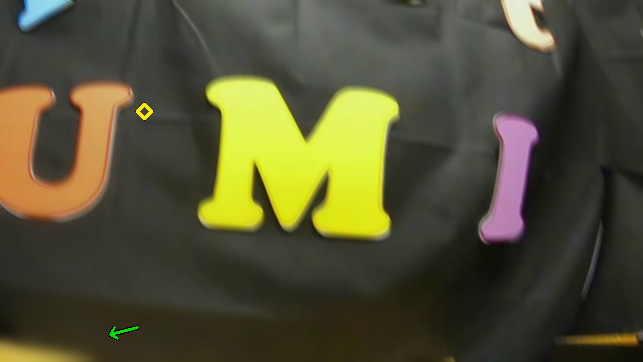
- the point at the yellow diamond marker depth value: 22.4 inches
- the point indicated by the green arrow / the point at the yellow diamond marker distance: 18.6 inches
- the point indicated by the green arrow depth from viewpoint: 20.0 inches
